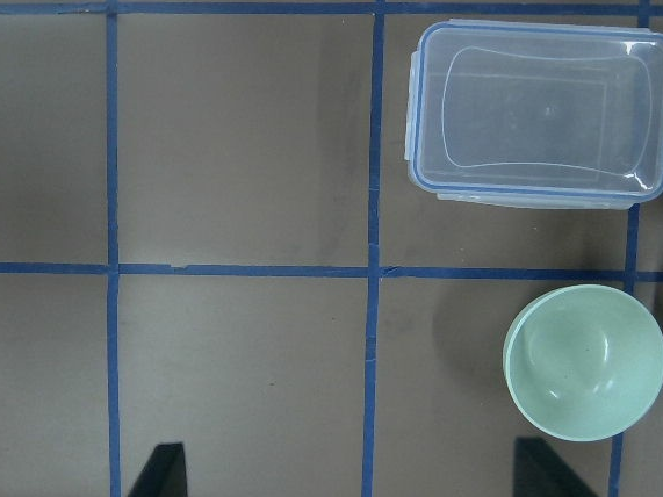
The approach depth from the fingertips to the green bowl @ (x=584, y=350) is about 337 mm.
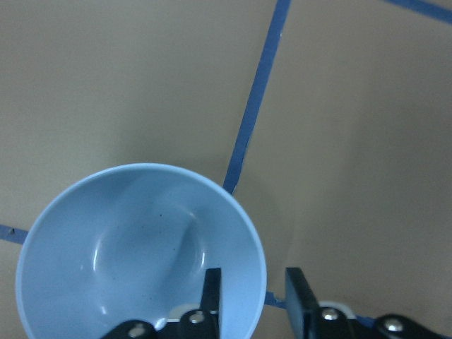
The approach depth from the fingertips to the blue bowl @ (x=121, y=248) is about 63 mm.
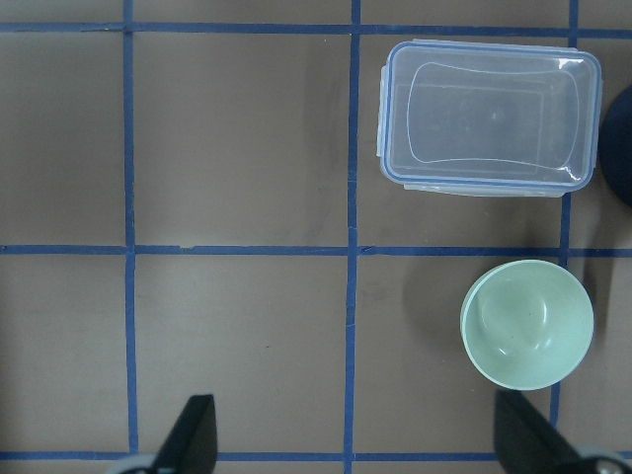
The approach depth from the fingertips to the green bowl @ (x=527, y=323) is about 349 mm.
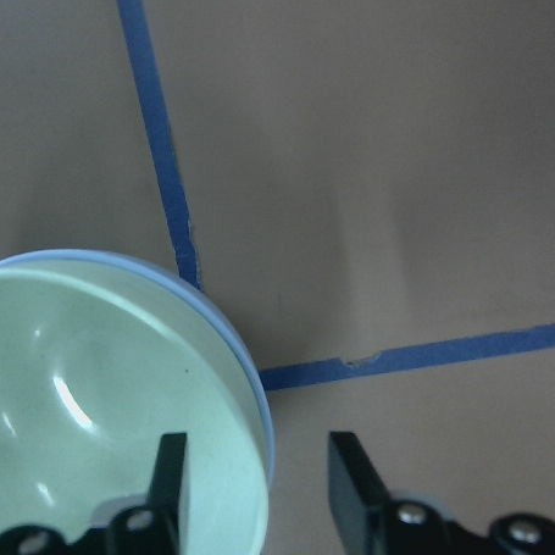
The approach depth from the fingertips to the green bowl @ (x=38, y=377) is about 77 mm.
